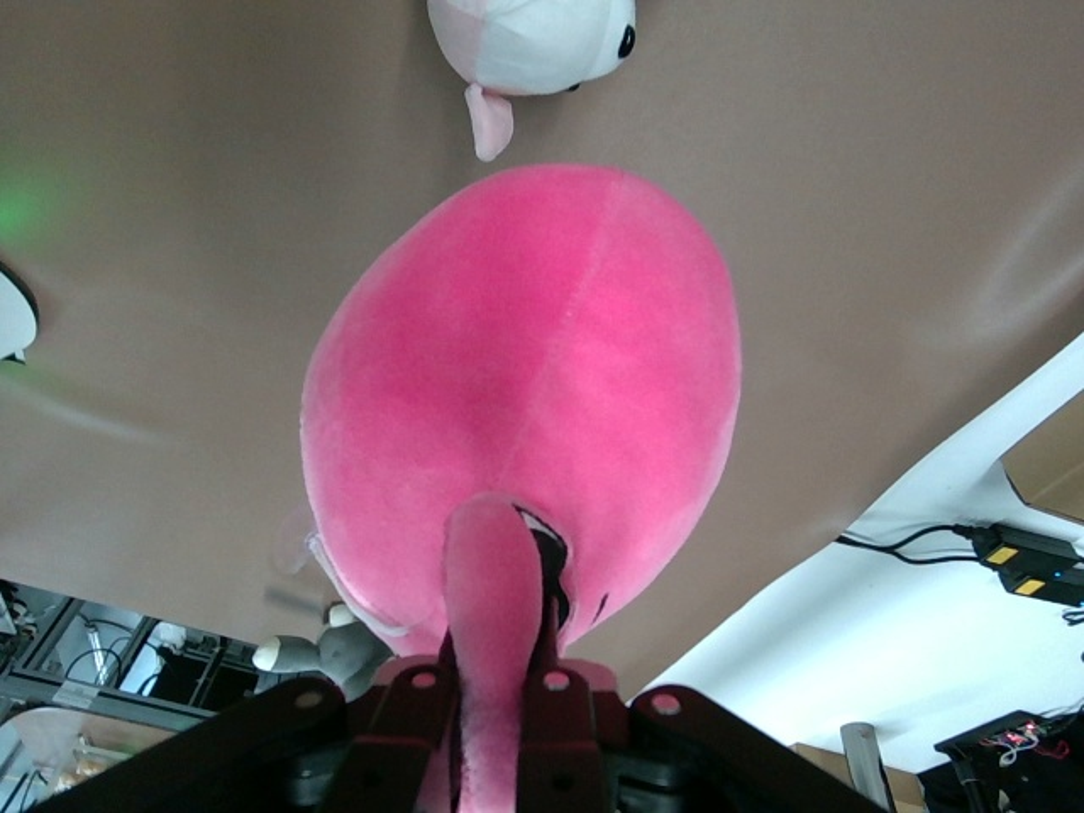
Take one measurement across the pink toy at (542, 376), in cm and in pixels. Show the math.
Real size ≈ 15.3 cm
Edges: (376, 631), (663, 193)
Size in the image = sqrt((663 - 376)^2 + (631 - 193)^2) = 524 px
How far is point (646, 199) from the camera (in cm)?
20.0
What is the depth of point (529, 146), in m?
0.504
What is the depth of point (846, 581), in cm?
91.5
